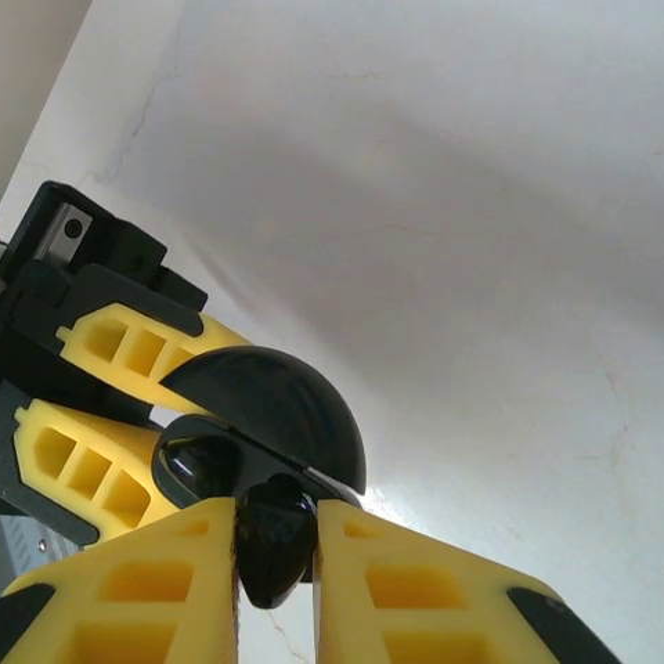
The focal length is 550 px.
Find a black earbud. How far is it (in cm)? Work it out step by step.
Location: (274, 542)
Endpoints: (276, 475), (276, 606)
Size in pixels = 606 - 475 = 131 px
True size ≈ 2.2 cm
Depth = focal length * true size / size in pixels = 550 * 2.2 / 131 = 9.2 cm
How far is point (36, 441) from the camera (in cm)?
13.5
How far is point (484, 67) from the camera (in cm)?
23.5
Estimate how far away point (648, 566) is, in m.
0.17
